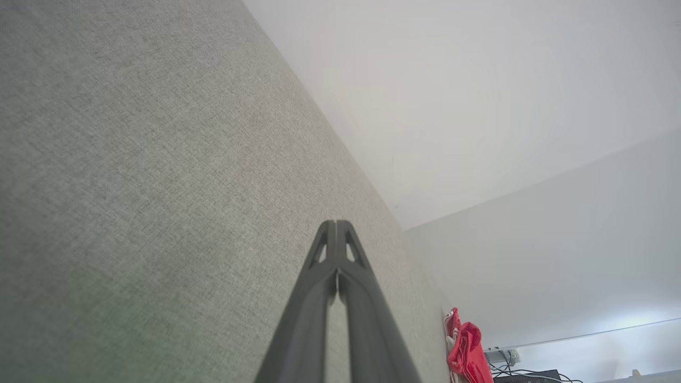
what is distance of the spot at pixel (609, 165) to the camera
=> 60.8 centimeters.
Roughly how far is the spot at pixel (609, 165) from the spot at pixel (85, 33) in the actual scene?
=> 94.3 centimeters.
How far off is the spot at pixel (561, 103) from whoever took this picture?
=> 55.0 centimeters.
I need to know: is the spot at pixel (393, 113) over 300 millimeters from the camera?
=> Yes.
